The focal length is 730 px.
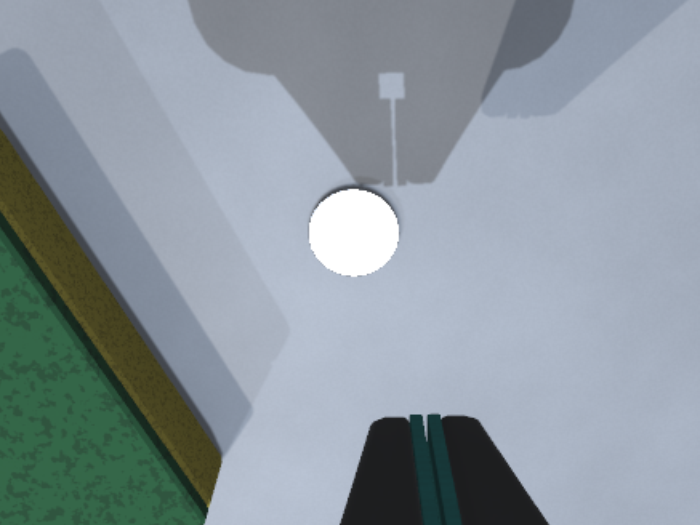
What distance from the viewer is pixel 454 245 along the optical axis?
0.615 feet

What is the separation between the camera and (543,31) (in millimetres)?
171

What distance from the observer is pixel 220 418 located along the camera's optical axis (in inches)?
8.02

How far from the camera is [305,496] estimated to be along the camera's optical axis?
21.2cm

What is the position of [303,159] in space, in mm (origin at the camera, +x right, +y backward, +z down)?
(-11, -181, -25)

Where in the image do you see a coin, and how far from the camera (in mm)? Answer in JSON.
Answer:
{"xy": [353, 231], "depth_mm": 184}

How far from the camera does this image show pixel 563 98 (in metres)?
0.18

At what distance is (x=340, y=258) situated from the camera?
0.19 meters

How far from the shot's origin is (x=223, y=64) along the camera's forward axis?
6.83 inches

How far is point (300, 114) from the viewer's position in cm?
17.7

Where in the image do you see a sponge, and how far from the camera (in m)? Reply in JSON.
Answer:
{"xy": [12, 388], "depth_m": 0.168}

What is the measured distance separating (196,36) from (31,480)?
0.11 m

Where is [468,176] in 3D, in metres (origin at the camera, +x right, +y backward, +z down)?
(0.029, -0.182, -0.021)
